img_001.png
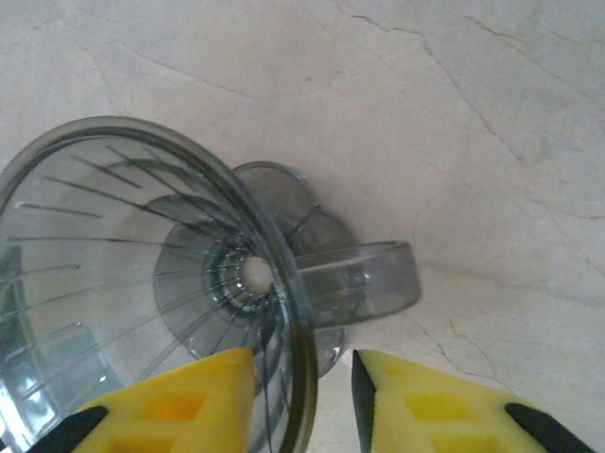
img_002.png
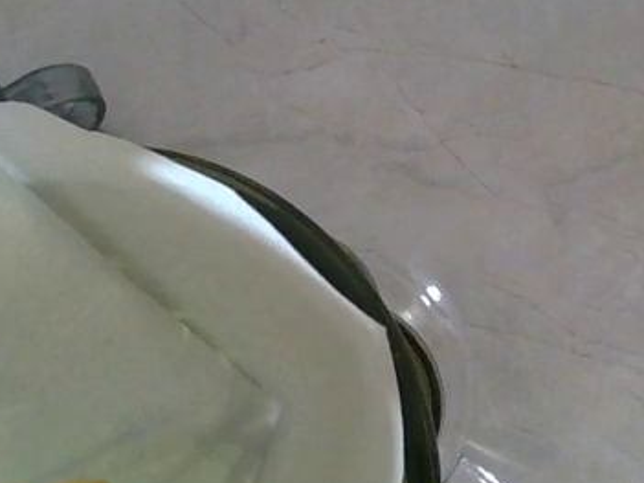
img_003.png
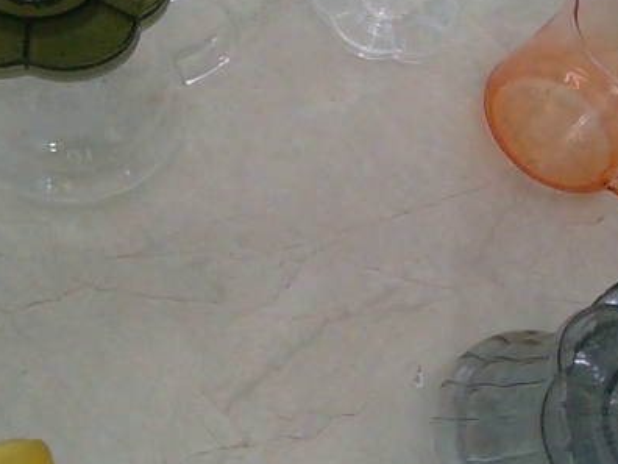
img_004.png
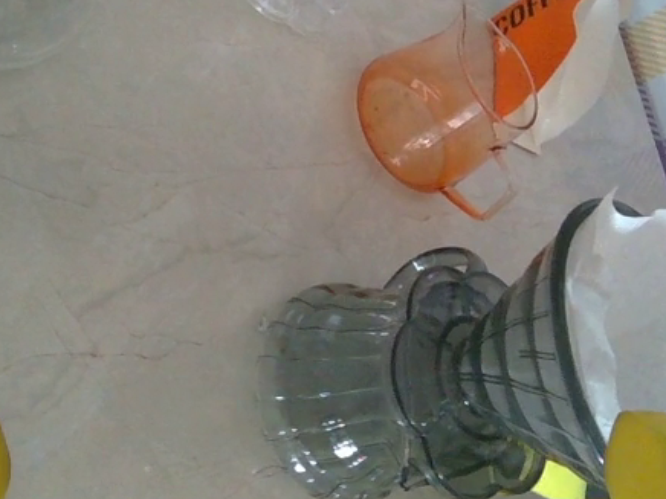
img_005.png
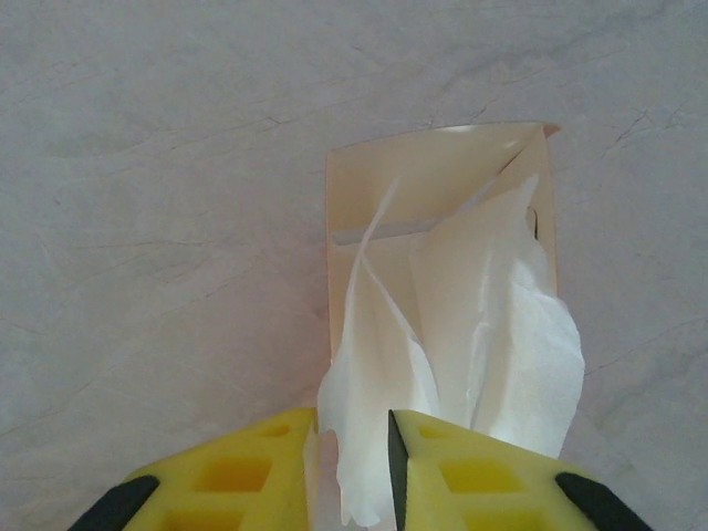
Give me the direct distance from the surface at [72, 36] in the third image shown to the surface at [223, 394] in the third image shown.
0.159 meters.
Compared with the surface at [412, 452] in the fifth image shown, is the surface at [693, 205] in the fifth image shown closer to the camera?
No.
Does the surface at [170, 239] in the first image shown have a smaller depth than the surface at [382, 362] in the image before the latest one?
Yes.
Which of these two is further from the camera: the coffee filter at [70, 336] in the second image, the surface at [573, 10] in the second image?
The surface at [573, 10] in the second image.
